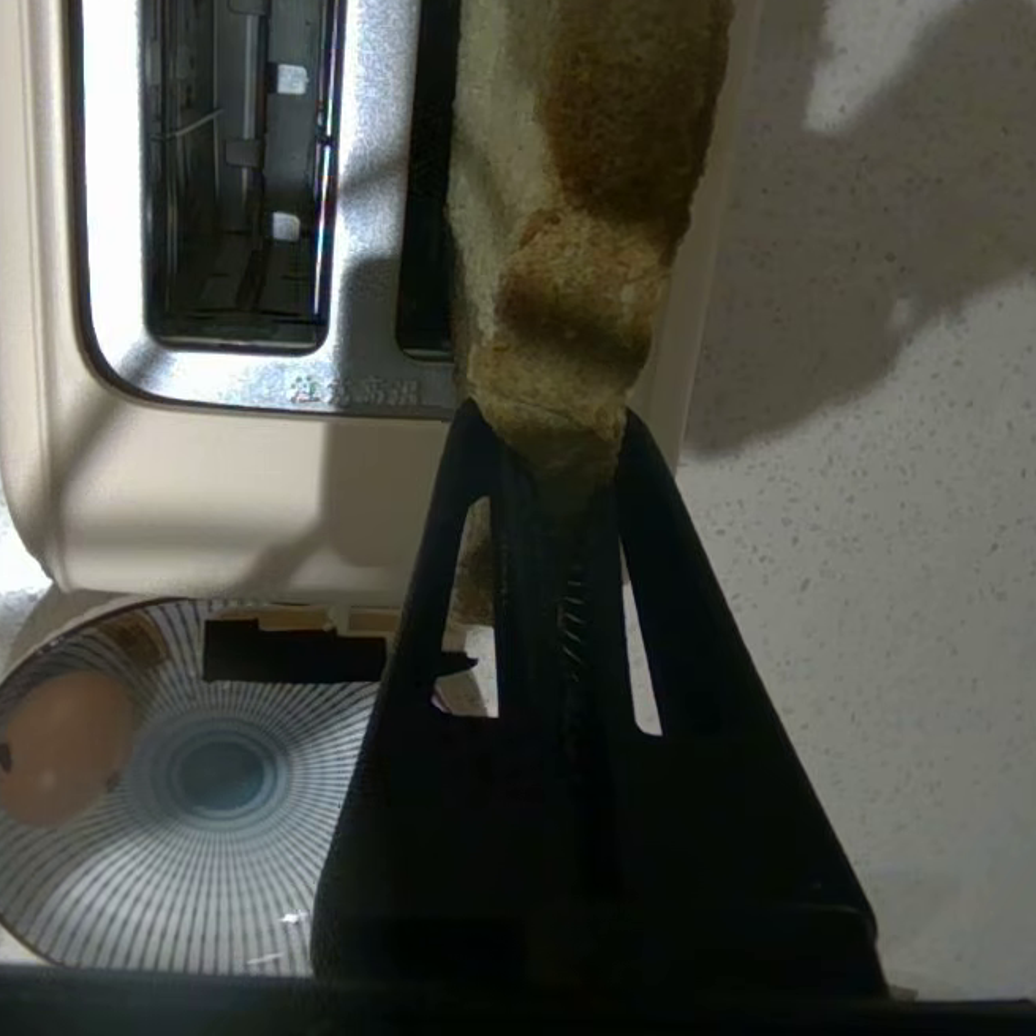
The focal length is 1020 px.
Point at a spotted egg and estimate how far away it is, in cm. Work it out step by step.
Position in the image: (62, 744)
Edge pixels: (32, 824), (95, 671)
Size in pixels = √((95 - 32)² + (824 - 671)²) = 165 px
True size ≈ 5.4 cm
Distance from the camera = focal length · true size / size in pixels = 1020 · 5.4 / 165 = 33.4 cm
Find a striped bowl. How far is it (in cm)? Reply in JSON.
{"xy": [174, 878], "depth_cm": 37.8}
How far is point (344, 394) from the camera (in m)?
0.179
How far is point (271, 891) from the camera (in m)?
0.385
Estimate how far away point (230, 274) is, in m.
0.169
